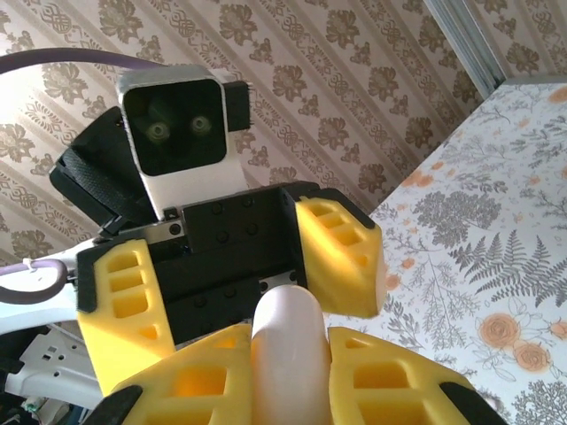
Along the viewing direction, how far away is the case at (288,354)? Roughly 0.073m.
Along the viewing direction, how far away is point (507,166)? Roughly 0.526m.
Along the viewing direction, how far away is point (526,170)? Roughly 0.494m.
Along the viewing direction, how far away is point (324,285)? Roughly 0.155m.
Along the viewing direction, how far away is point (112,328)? Roughly 0.104m.
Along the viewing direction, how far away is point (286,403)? Roughly 0.064m.
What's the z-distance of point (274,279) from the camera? It's about 0.193m away.
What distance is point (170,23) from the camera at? Close to 0.590m.
